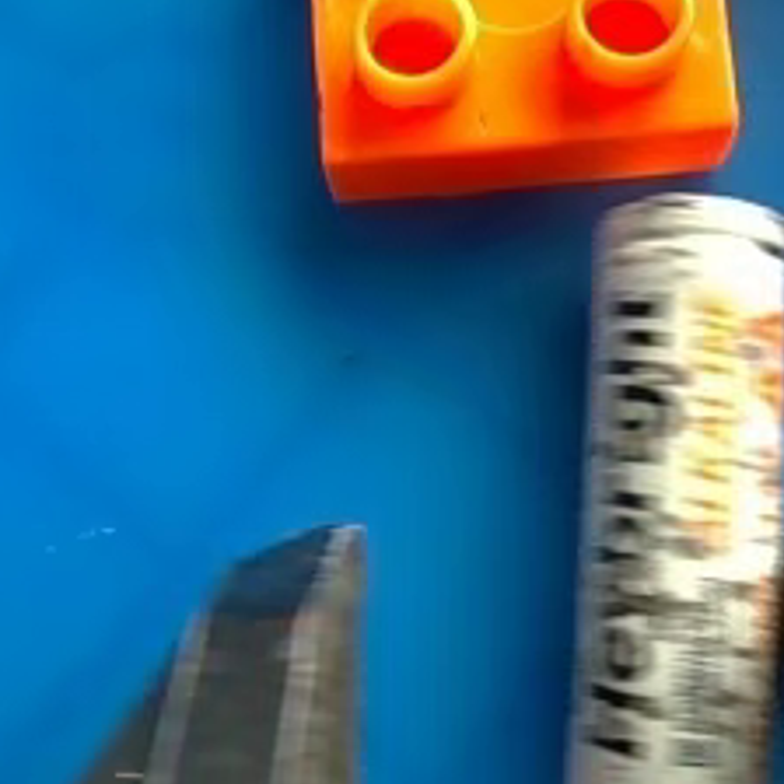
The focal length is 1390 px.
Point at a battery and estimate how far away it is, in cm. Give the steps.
Pixel: (684, 551)
Edge pixels: (583, 543), (782, 555)
Size in pixels = sqrt((782 - 583)^2 + (555 - 543)^2) = 199 px
Real size: about 1.4 cm
Distance from the camera = focal length * real size / size in pixels = 1390 * 1.4 / 199 = 9.8 cm
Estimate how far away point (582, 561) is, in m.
0.100
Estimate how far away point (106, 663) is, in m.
0.113
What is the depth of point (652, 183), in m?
0.113
